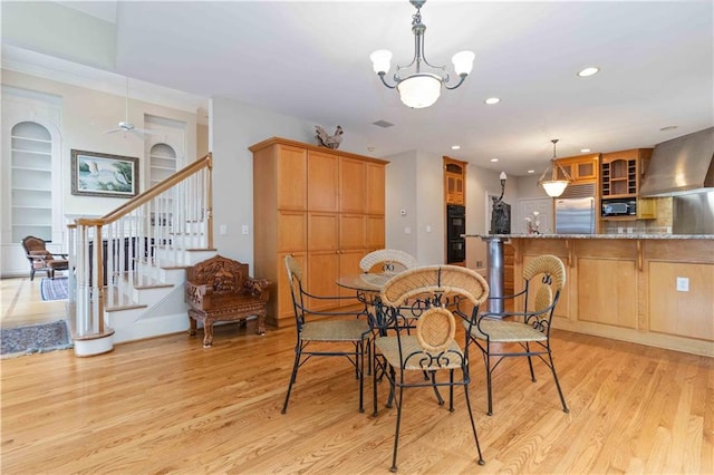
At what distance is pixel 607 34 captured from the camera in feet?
8.82

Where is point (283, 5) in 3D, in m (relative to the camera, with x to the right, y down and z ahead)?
(-0.50, -1.58, 2.38)

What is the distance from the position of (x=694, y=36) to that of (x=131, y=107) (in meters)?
9.01

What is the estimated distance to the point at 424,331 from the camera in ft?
5.44

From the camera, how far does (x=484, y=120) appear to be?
4777 millimetres

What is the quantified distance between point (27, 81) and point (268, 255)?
661 cm

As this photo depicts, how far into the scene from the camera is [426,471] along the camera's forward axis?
1.59 m

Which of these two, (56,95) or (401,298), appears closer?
(401,298)

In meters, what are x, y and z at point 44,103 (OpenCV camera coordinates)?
(-6.24, -2.68, 6.99)

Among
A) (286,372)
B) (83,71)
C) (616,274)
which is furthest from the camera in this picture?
(83,71)

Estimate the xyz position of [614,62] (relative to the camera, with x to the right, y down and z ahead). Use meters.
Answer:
(2.32, -1.58, 3.16)

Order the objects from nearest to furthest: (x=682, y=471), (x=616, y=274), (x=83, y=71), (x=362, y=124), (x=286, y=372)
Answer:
(x=682, y=471), (x=286, y=372), (x=616, y=274), (x=362, y=124), (x=83, y=71)

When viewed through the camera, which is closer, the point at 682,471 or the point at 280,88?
the point at 682,471

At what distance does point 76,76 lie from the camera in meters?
6.89

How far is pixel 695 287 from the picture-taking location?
309 centimetres

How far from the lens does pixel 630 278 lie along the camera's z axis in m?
3.44

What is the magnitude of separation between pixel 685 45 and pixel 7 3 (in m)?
5.54

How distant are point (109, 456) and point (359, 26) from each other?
9.95ft

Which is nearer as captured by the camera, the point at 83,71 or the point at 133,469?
the point at 133,469

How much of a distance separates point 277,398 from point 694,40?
417 cm

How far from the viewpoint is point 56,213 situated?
705 centimetres

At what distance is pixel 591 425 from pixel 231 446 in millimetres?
1953

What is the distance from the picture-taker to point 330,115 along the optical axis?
459 cm
